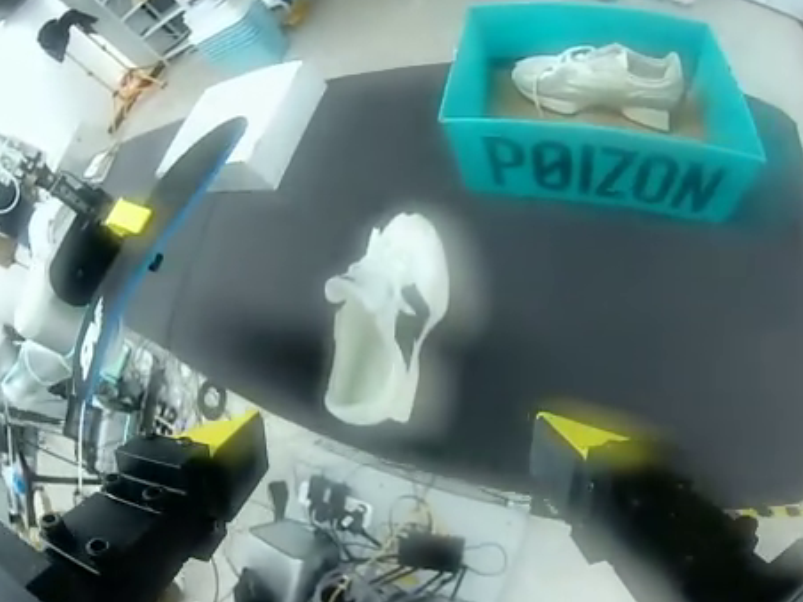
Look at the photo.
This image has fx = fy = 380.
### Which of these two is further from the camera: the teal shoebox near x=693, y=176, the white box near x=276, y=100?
The white box

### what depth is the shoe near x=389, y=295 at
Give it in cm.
42.7 cm

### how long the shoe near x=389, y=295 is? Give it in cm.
25.4 cm

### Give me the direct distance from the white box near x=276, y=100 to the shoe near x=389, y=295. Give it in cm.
50.5 cm

